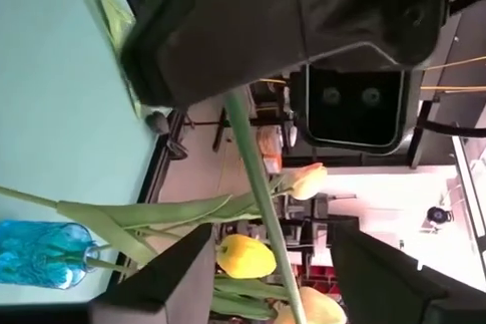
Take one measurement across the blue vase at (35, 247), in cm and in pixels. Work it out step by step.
Actual size ≈ 5.9 cm
Edges: (34, 285), (37, 222)
Size in the image = sqrt((37 - 34)^2 + (285 - 222)^2) = 63 px
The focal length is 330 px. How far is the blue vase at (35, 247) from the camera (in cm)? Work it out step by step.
Depth = focal length * actual size / size in the image = 330 * 5.9 / 63 = 30.9 cm
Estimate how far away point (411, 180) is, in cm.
394.7
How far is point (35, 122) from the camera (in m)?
0.36
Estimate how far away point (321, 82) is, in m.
0.14
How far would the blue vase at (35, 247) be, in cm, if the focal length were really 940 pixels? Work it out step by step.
Depth = focal length * actual size / size in the image = 940 * 5.9 / 63 = 88.0 cm
